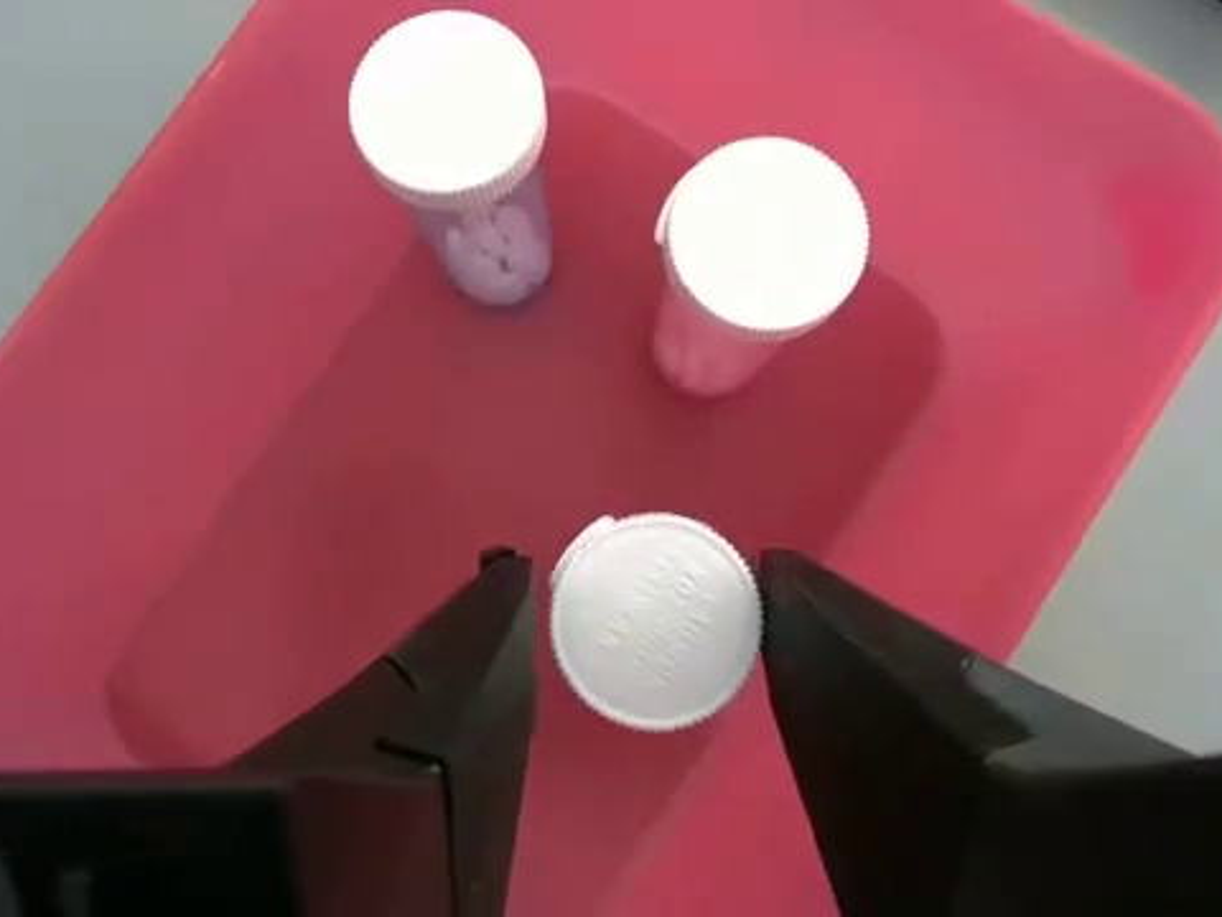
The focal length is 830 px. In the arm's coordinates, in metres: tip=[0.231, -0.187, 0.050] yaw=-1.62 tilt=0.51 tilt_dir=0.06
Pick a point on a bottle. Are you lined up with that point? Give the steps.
Bottle: pixel (653, 625)
Going straight down, the gripper lands at: (671, 602)
Offset right in the image ≈ -0.002 m
Offset up in the image ≈ -0.003 m
Image right, in the arm's axes = (cos(yaw), sin(yaw)) = (cos(-1.62), sin(-1.62)) = (-0.049, -0.999)
Image up, in the arm's axes = (-sin(yaw), cos(yaw)) = (0.999, -0.049)
Move = offset right × image right + offset up × image up = -0.002 × (-0.049, -0.999) + (-0.003) × (0.999, -0.049) = (-0.003, 0.002) m
New position = tip + move = (0.231, -0.187) + (-0.003, 0.002) = (0.228, -0.185) m
Distance to move = √((-0.003)² + 0.002²) = 0.004 m
Lined up (within 0.02 m)? 0.004 < 0.02, so yes
